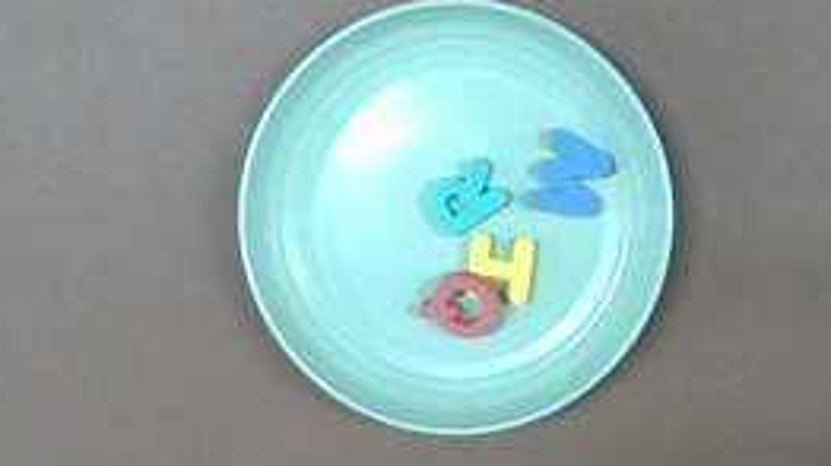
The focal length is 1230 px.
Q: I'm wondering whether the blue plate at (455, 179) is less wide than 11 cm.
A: Nope
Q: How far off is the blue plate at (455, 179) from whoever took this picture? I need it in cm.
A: 57.6 cm
